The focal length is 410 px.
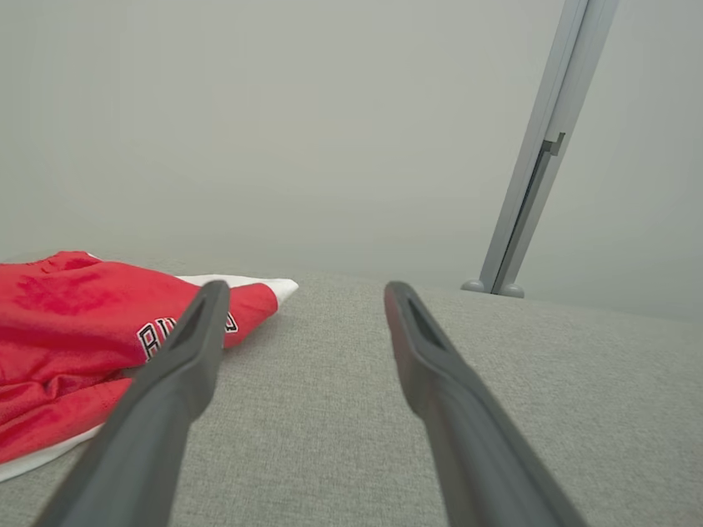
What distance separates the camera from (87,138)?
64.9 cm

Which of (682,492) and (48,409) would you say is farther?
(682,492)

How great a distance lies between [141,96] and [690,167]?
849 millimetres

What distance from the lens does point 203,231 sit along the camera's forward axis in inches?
28.21

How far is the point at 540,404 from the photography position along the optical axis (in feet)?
0.916

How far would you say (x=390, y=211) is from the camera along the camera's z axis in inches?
27.05

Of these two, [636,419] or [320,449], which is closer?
[320,449]

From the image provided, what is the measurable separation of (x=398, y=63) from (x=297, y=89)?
15.0 cm

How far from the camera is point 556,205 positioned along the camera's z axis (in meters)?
0.678

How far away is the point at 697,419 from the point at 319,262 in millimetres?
542

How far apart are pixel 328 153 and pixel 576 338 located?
1.429 ft

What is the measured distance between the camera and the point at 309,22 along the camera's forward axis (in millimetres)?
570

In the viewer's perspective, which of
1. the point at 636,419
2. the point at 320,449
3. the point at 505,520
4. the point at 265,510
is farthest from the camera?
the point at 636,419

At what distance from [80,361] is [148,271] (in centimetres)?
12.8

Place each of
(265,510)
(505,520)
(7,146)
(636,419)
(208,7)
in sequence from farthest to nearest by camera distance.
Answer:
(7,146) > (208,7) > (636,419) > (265,510) > (505,520)

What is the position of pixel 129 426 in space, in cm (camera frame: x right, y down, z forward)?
(-3.7, 2.7, 6.4)

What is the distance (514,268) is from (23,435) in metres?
0.704

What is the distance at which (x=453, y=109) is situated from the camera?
61.6 centimetres

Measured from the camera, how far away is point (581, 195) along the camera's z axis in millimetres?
669

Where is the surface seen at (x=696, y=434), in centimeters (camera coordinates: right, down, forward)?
(22.6, 11.2, 27.6)

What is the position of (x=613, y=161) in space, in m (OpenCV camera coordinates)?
(0.394, -0.154, 0.644)

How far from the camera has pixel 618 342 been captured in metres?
0.371

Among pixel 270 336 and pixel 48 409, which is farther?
pixel 270 336
